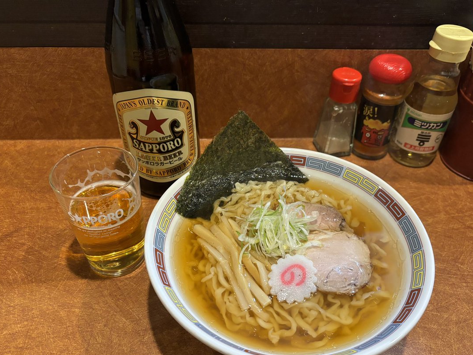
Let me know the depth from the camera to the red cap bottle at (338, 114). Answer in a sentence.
It's about 20 in away.

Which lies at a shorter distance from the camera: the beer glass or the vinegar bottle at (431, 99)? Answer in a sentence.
It's the beer glass.

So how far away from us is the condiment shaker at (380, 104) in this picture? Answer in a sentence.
It's 20 in away.

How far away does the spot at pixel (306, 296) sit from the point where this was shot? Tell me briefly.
Depth: 16 in.

